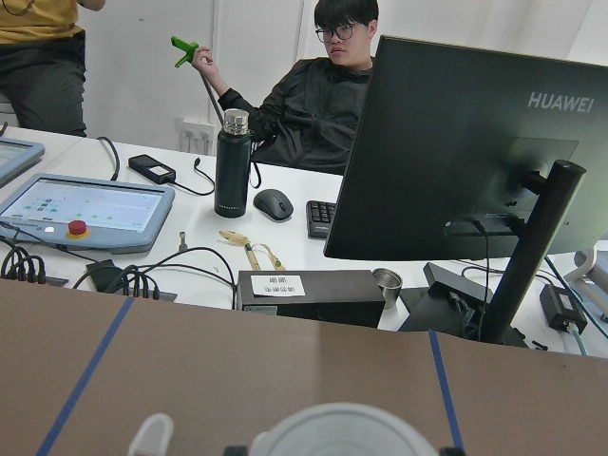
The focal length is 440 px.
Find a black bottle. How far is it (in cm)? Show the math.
Position in the image: (231, 165)
Edges: (230, 217), (236, 110)
Size in pixels = sqrt((236 - 230)^2 + (217 - 110)^2) = 107 px
True size: about 22.8 cm
Depth = focal length * true size / size in pixels = 440 * 22.8 / 107 = 93.8 cm
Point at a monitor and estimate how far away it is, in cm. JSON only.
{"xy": [465, 128], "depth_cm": 55.9}
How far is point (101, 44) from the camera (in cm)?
219.3
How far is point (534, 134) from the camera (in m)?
0.588
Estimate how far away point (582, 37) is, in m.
1.530
